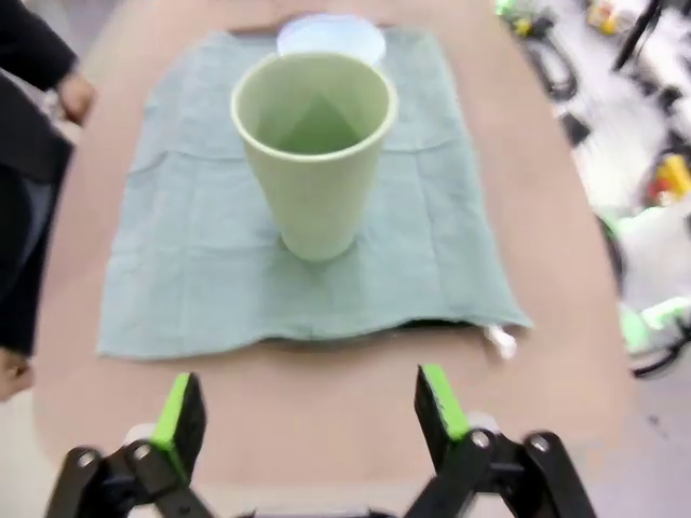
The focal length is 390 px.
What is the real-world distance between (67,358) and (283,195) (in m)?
0.27

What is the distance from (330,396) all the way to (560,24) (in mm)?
1037

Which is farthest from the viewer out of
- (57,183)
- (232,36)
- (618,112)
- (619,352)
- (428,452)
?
(618,112)

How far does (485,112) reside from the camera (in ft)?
1.36

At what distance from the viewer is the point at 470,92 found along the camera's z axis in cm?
42.7

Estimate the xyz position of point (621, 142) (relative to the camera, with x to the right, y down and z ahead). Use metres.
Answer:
(0.562, -0.247, 0.604)

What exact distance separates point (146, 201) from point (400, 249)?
255mm

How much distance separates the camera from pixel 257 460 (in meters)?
0.28

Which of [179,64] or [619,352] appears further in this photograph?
[179,64]

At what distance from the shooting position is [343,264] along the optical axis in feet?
1.10

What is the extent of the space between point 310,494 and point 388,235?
23.1 cm

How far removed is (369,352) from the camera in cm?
31.6

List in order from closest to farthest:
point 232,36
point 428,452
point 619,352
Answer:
point 428,452, point 619,352, point 232,36

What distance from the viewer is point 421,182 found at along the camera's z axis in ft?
1.21

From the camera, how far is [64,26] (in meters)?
1.96

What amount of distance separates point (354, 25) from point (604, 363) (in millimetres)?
442

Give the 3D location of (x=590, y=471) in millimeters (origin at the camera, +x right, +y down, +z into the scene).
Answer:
(239, 193, 281)

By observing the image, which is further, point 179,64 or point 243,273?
point 179,64

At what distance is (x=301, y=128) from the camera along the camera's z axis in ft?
0.91

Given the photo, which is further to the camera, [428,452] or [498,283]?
[498,283]

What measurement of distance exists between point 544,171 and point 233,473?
17.00 inches

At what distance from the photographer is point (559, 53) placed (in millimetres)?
691

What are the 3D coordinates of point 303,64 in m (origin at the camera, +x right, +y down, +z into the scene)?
(-0.021, -0.129, 0.225)
